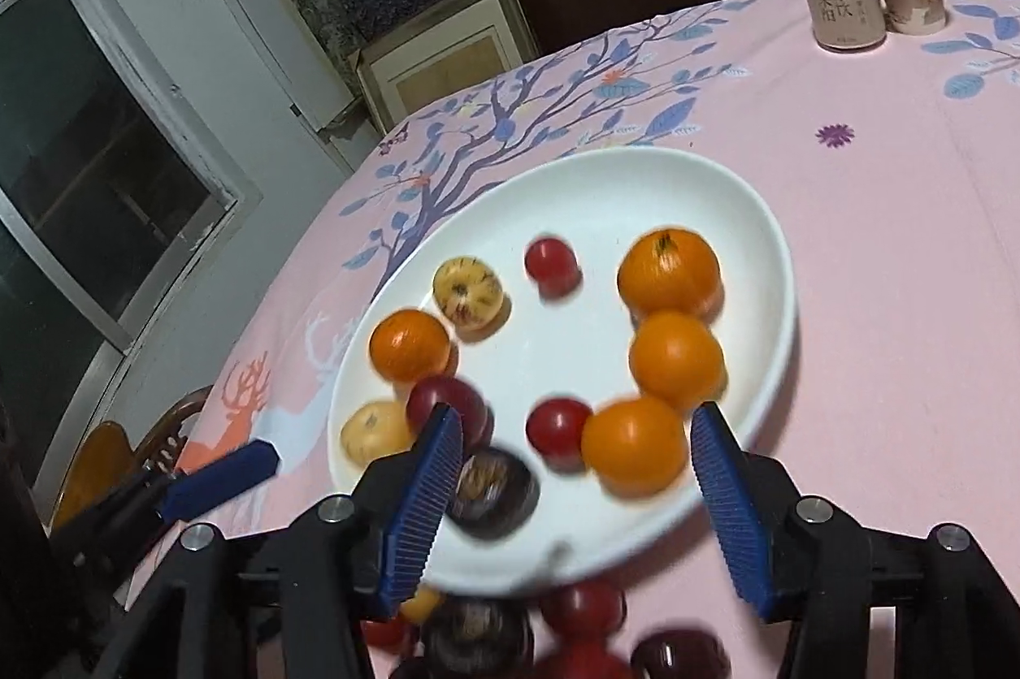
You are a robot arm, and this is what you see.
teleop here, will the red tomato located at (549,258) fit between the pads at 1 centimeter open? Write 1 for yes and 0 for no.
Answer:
0
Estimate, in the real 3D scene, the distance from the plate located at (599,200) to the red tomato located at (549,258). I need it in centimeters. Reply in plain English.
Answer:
Best guess: 6.0 centimeters.
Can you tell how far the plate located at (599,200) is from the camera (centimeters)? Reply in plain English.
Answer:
I'd estimate 30.7 centimeters.
